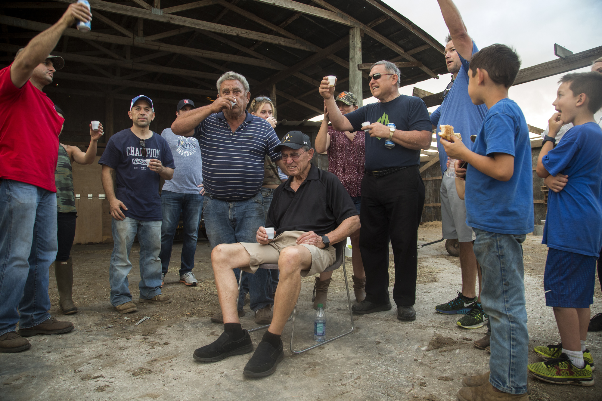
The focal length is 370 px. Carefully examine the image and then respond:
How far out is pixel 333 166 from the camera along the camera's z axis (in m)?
4.10

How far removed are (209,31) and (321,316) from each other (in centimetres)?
896

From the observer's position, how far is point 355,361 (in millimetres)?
2322

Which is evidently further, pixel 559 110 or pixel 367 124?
pixel 367 124

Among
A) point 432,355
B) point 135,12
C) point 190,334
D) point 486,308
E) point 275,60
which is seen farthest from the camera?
point 275,60

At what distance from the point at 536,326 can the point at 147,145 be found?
155 inches

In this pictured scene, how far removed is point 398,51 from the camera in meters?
8.47

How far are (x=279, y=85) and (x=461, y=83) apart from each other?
387 inches

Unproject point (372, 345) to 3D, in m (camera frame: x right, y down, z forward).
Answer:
(0.50, 1.02, 2.58)

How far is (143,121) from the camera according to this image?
3875mm

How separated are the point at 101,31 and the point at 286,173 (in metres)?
9.78

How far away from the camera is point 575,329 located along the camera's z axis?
201cm

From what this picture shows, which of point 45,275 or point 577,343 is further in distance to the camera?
point 45,275

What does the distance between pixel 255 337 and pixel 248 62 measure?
884cm

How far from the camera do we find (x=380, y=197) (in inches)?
126

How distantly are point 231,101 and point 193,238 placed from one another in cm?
235

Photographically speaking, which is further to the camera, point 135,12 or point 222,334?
point 135,12

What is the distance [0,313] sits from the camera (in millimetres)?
2555

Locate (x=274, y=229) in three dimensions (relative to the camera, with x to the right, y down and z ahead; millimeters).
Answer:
(-204, 217, 2768)

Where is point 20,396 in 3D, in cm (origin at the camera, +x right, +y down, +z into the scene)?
(-149, 104, 194)

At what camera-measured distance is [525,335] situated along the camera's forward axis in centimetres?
172

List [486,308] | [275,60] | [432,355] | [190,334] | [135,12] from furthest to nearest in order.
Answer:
[275,60] → [135,12] → [190,334] → [432,355] → [486,308]

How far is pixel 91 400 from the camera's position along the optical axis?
6.27 feet
